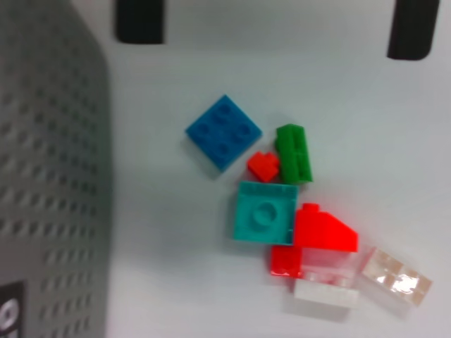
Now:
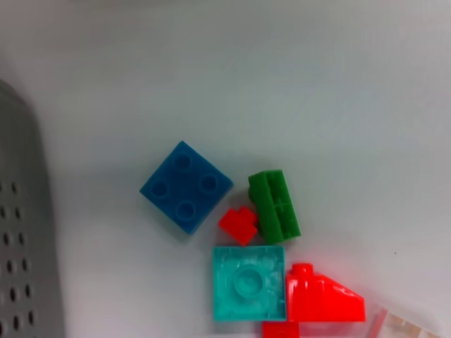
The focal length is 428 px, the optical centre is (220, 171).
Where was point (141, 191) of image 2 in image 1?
[186, 130]
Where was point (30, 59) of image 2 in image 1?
[107, 14]
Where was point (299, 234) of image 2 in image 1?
[311, 181]
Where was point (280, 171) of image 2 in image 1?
[302, 128]
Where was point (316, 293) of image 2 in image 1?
[319, 226]
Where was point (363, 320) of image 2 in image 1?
[355, 250]
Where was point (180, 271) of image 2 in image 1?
[210, 200]
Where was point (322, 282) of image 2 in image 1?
[325, 217]
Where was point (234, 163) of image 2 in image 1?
[265, 117]
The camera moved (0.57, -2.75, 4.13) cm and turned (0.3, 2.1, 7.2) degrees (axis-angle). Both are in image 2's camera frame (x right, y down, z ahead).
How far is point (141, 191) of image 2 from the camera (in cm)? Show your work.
In image 1: (186, 130)
Lens distortion: small
Without the rotation = (186, 130) rotated by (-0.3, -2.1, -7.2) degrees = (165, 138)
Parallax in y = 138 - 191 = -53 px
Pixels from centre = 138 - 171 = -33 px
Depth = (focal length · move down - pixels from centre · move ahead) / parallax = (428 · (-2.75) - (-33) · 4.13) / (-53) = (-1177 - (-136.29)) / (-53) = -1040.71 / (-53) = 19.6 cm
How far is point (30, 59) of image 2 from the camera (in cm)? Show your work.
In image 1: (107, 14)
Lens distortion: small
Without the rotation = (107, 14) rotated by (-0.3, -2.1, -7.2) degrees = (71, 31)
Parallax in x = 71 - 30 = 41 px
Pixels from centre = 71 - 220 = -149 px
Depth = (focal length · move right - pixels from centre · move ahead) / parallax = (428 · 0.57 - (-149) · 4.13) / 41 = (243.96 - (-615.37)) / 41 = 859.33 / 41 = 21.0 cm
